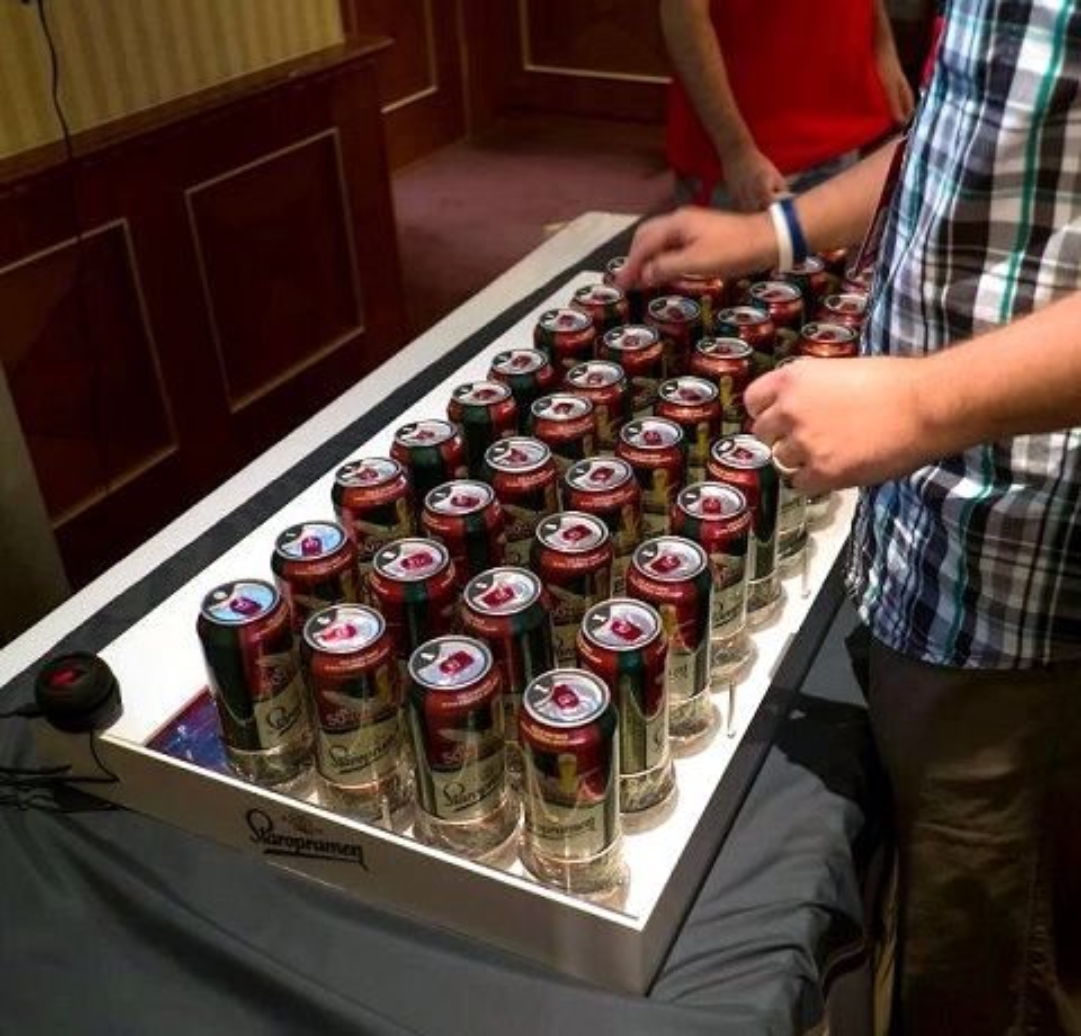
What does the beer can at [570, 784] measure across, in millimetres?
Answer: I'd put it at 63 millimetres.
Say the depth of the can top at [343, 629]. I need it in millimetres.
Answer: That's 1346 millimetres.
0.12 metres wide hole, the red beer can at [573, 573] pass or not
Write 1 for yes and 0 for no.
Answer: 1
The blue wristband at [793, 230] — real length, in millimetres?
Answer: Approximately 57 millimetres.
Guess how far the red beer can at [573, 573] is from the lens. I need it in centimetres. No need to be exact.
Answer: About 140 centimetres.
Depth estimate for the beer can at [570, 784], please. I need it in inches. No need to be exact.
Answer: Around 49 inches.
